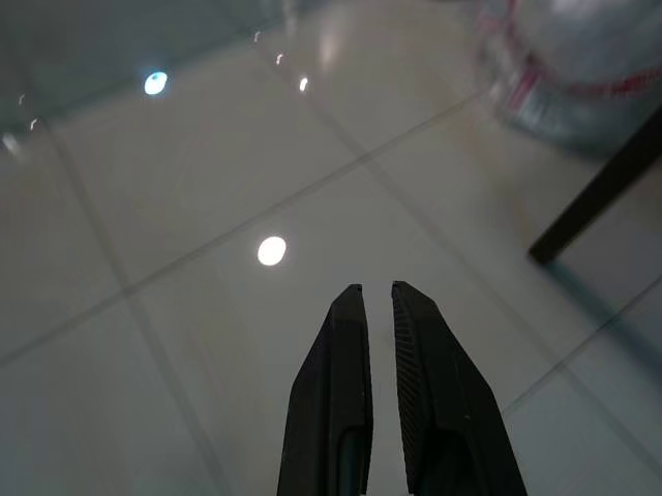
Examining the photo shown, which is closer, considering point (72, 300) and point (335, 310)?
point (335, 310)

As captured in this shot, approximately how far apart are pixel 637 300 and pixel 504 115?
1.573 ft

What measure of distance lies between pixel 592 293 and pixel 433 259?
310mm

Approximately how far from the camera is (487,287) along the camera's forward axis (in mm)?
803

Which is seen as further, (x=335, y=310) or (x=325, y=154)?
(x=325, y=154)

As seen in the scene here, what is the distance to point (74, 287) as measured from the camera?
812 mm

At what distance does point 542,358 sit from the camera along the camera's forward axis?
74.3 cm

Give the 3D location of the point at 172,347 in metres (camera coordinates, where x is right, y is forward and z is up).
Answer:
(-0.284, 0.748, -0.189)

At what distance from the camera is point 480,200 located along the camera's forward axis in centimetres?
88.8

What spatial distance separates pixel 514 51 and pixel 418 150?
300 millimetres

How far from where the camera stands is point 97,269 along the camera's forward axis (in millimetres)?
825

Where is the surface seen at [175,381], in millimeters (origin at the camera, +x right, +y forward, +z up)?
(-267, 718, -241)

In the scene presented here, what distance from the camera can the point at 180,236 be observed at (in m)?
0.856

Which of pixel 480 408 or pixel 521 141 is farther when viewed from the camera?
pixel 521 141

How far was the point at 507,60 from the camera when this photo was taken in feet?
3.111

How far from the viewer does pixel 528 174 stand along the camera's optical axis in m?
0.921

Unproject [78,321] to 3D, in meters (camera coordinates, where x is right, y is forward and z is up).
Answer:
(-0.473, 0.781, -0.150)

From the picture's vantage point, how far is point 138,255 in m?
0.837

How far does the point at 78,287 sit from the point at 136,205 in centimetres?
20.1

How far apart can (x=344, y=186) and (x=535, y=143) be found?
1.509ft

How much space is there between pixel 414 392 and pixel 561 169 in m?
1.003
